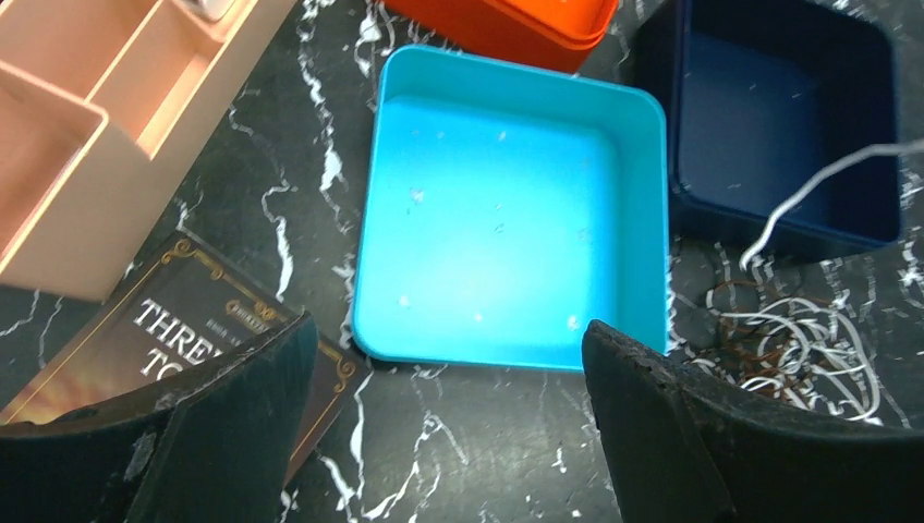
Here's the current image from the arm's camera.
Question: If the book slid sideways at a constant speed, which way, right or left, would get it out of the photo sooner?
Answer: Left

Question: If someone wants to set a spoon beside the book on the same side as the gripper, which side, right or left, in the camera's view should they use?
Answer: Right

